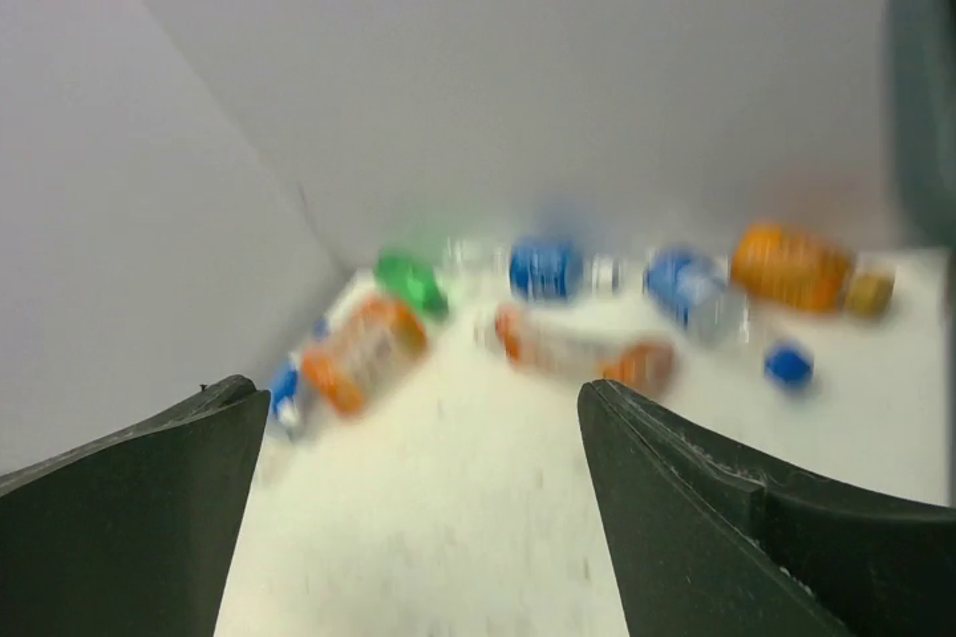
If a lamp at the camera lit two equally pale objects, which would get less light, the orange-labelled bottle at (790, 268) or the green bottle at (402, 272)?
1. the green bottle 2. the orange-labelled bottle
1
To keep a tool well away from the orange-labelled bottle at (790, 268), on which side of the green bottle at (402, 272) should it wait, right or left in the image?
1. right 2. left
2
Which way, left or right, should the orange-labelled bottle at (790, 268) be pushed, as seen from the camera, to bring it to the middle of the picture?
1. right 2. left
2
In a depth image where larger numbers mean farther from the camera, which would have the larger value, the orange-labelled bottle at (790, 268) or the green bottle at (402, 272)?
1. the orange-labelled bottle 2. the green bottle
2
